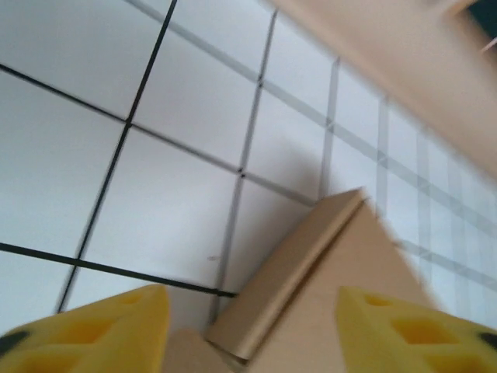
Question: Distance of the cardboard at <241, 328> from the lens? Roughly is fine.
Answer: 8 inches

Question: In the wrist view, how should the gripper be shifted to sit in line with the cardboard at <241, 328>? Roughly is fine.
Answer: left: 0 inches / down: 4 inches

